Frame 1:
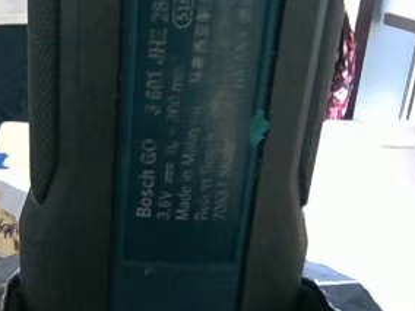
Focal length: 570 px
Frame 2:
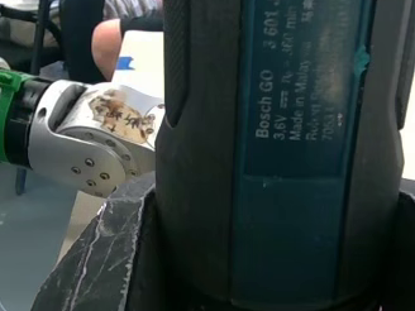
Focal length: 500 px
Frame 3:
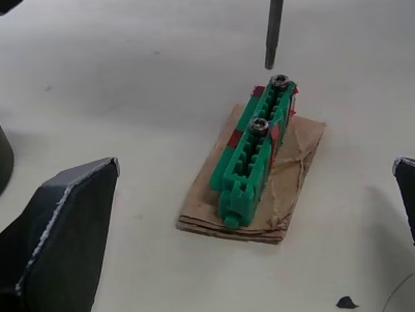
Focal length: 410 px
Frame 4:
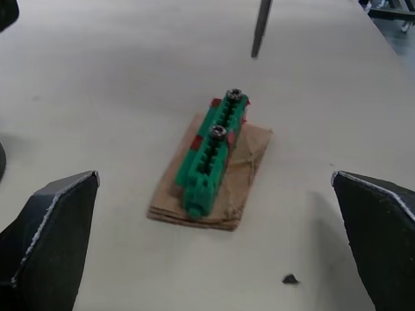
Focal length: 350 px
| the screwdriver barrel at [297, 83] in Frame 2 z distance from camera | 5.9 centimeters |
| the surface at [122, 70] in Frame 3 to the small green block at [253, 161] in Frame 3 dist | 7.7 centimeters |
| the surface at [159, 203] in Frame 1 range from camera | 6.1 centimeters |
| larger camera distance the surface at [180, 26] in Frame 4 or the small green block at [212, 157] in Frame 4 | The surface at [180, 26] in Frame 4 |
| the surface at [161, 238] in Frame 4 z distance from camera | 9.8 centimeters |
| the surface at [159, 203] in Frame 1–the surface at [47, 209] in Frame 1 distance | 1.4 centimeters |
